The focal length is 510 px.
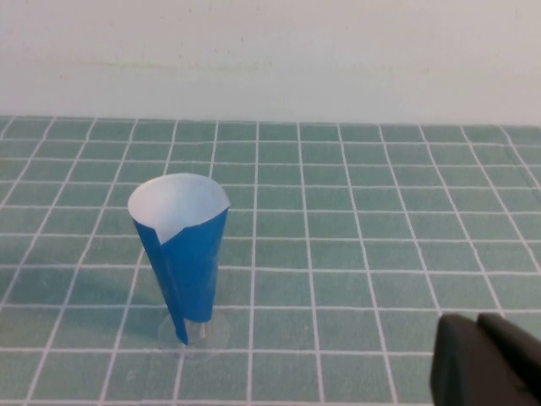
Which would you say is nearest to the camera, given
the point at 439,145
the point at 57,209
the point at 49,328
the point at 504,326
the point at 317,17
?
the point at 504,326

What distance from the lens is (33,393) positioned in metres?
0.350

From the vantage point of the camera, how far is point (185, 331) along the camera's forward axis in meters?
0.368

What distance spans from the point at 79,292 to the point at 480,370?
38.5 centimetres

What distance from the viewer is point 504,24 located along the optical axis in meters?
0.558

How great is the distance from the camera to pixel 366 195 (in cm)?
52.8

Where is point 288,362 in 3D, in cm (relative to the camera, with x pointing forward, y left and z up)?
(37.5, -1.8, -11.1)

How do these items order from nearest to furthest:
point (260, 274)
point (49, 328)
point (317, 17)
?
1. point (49, 328)
2. point (260, 274)
3. point (317, 17)

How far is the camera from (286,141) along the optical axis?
0.606 meters

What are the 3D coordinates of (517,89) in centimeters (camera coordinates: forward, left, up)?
(61.0, -30.0, 14.4)

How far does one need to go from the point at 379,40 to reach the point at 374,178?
15.6 cm

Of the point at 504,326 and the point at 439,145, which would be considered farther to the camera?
the point at 439,145

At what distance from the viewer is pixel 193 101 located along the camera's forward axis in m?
0.625

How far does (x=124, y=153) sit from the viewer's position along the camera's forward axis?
1.907ft

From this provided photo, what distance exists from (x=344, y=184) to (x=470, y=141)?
18.2 cm

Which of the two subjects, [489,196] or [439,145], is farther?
[439,145]

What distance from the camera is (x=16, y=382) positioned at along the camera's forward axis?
356 millimetres

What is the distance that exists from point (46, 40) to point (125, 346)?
37.7 centimetres

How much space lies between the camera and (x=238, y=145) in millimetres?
596

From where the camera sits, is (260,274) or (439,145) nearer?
(260,274)

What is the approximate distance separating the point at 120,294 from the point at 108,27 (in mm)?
311

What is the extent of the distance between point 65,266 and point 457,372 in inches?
16.01

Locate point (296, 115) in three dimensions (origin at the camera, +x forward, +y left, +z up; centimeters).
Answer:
(63.5, -4.0, 11.8)
